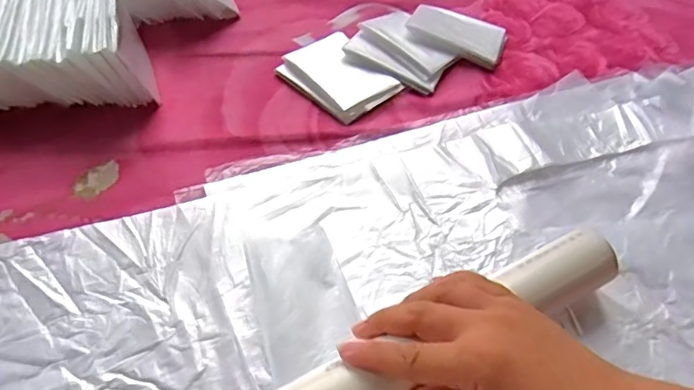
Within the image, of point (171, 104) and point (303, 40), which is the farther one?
point (303, 40)

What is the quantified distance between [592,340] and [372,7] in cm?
35.0

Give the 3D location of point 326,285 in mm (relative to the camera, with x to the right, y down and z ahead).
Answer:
(-13, 57, 347)

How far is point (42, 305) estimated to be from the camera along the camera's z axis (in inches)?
13.08

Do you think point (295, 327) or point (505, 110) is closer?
point (295, 327)

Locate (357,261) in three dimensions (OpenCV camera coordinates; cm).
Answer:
(0.7, 4.4, 36.7)

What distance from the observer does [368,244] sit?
37.6 centimetres

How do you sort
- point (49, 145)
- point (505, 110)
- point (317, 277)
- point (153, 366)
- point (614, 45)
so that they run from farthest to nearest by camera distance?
point (614, 45), point (505, 110), point (49, 145), point (317, 277), point (153, 366)

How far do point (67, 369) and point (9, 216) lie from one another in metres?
0.122

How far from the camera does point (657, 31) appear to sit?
1.738 feet

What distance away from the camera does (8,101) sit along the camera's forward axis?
0.415m

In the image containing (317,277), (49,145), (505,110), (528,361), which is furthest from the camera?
(505,110)

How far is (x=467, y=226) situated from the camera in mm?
384

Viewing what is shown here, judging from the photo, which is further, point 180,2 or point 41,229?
point 180,2

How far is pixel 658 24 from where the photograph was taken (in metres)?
0.537

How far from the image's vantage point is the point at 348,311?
34.0cm

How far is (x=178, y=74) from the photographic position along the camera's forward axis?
45.9 centimetres

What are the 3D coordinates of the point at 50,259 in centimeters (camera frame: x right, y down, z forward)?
(-19.0, 4.1, 35.1)

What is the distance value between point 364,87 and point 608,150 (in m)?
0.200

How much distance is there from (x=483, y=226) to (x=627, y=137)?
158 mm

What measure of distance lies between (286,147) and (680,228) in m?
0.293

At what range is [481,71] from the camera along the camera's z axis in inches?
18.96

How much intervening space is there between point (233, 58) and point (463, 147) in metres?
0.214
